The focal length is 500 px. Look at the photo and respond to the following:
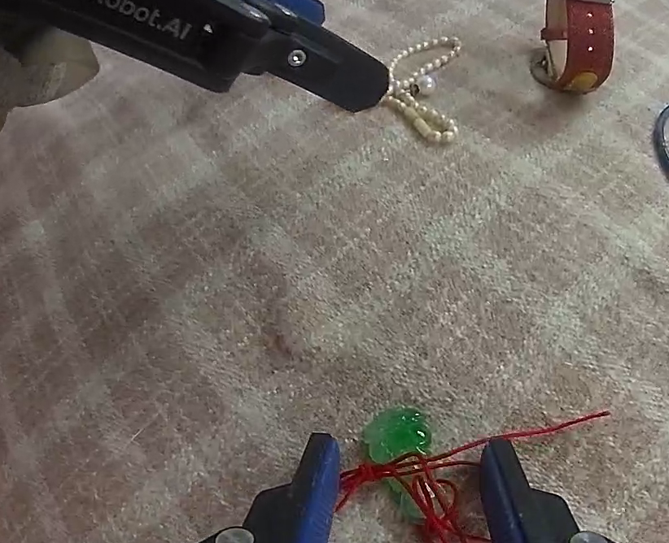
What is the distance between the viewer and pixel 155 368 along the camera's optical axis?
0.491ft

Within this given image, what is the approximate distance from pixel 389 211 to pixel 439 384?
6.1cm

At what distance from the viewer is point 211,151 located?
19.7 centimetres

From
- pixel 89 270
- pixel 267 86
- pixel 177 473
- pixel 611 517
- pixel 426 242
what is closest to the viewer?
pixel 611 517

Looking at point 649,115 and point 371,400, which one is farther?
point 649,115

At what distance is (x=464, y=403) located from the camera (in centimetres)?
12.6

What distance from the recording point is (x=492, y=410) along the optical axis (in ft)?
0.40

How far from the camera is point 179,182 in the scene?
191 mm

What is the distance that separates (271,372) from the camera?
0.14 m

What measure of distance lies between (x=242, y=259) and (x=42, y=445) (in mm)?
96

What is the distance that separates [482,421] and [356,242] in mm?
69

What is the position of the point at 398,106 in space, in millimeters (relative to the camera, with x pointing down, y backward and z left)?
(-66, -192, -24)

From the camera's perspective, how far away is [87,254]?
182 mm

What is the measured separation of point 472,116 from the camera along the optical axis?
0.18m

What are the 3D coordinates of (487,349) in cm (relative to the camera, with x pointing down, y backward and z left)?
(2.1, -13.2, -4.2)

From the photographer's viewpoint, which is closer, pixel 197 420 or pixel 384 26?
pixel 197 420

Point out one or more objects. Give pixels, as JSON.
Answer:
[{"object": "red cord", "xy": [443, 535]}]

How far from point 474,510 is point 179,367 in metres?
0.10
